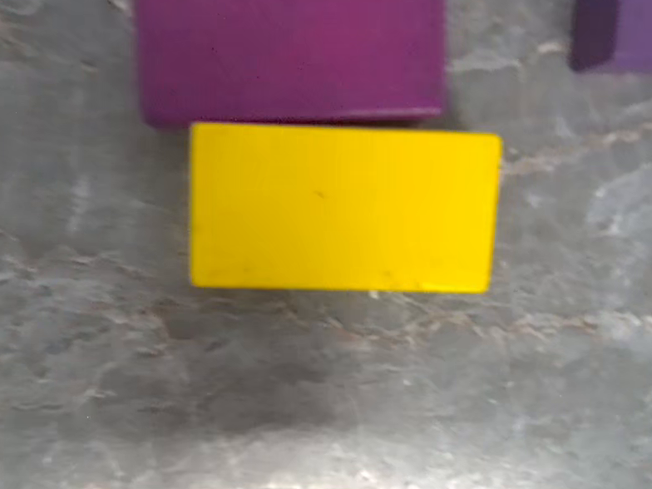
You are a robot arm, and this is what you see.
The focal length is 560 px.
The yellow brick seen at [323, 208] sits 109 mm from the camera.
